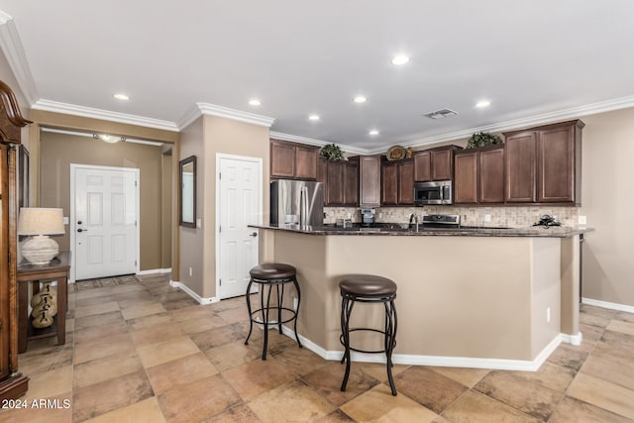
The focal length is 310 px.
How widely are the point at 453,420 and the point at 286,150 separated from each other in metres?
4.33

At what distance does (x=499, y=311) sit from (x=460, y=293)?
0.33m

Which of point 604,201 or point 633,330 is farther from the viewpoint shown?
point 604,201

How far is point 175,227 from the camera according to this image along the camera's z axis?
5.19 m

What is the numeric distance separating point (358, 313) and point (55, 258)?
11.3 ft

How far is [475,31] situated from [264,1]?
1643 millimetres

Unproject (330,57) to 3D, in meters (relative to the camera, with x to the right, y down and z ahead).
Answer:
(0.12, -1.43, 2.89)

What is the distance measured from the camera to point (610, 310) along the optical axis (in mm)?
3986

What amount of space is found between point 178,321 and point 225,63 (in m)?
2.87

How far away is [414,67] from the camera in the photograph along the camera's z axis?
307 cm

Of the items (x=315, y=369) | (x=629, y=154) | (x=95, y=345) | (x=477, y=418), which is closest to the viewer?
(x=477, y=418)

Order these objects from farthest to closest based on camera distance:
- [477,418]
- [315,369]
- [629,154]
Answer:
1. [629,154]
2. [315,369]
3. [477,418]

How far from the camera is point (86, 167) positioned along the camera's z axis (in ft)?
17.8

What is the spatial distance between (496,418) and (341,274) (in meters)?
1.38

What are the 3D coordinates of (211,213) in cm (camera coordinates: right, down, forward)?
(-148, 3, 432)

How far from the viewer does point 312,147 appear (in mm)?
5648

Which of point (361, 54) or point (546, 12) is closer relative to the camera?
point (546, 12)

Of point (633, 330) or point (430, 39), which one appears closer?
point (430, 39)

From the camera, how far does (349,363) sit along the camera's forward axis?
2215 mm

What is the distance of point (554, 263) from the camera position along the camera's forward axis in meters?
2.82

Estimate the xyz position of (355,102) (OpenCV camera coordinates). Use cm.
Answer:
(51, -144, 410)

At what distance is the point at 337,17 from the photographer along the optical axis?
2281mm

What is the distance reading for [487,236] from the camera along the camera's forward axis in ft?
8.09
